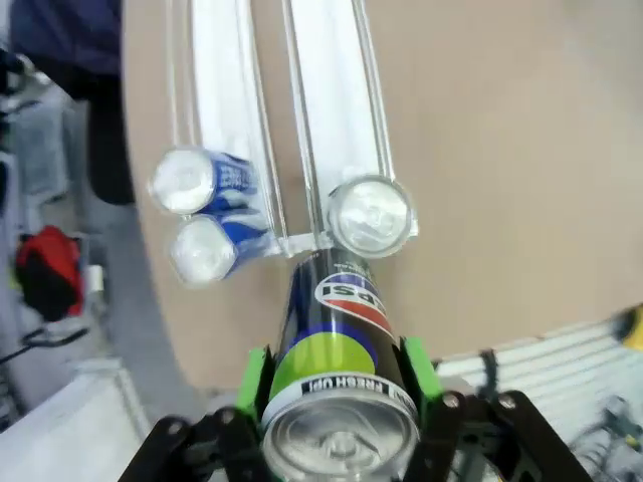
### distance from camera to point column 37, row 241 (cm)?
109.1 cm

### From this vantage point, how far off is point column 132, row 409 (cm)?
140.4 cm

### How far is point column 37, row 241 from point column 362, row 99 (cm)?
134.9 cm

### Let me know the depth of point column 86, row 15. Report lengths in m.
0.559 m

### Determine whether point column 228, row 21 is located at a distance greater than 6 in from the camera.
yes

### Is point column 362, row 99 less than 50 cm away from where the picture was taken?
yes

